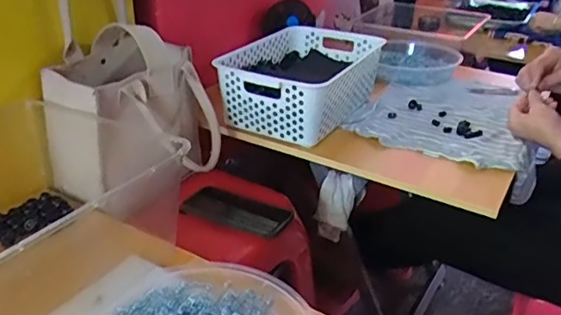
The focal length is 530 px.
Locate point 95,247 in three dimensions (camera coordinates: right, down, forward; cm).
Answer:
(-25.2, 12.2, 72.2)

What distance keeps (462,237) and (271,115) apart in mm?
437

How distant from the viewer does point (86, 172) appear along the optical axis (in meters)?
0.789

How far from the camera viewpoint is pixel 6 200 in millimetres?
748

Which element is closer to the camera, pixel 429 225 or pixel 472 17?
pixel 429 225

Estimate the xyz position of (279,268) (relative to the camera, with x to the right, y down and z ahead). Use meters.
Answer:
(-0.002, 0.178, 0.852)

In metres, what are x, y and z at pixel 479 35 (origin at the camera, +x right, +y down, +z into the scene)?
(0.455, -0.278, 1.211)

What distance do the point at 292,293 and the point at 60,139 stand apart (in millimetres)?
427

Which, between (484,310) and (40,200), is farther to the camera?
(484,310)

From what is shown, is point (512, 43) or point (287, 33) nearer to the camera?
point (287, 33)

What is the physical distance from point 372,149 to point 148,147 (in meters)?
0.345

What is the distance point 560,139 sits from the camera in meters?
0.772

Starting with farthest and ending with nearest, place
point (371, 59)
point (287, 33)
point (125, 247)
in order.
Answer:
point (287, 33)
point (371, 59)
point (125, 247)

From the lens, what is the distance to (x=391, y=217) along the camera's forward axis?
3.373 ft

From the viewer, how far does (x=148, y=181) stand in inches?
31.17

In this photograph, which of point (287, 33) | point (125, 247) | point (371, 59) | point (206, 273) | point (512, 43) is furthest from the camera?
point (512, 43)

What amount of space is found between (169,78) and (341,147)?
28.9cm

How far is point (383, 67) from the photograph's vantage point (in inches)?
40.34

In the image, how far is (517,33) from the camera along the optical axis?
3.809ft

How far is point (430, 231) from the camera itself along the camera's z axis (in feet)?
3.327

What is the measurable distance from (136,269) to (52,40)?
375mm

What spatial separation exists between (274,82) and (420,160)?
0.251 m

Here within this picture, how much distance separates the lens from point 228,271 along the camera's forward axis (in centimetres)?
62.9
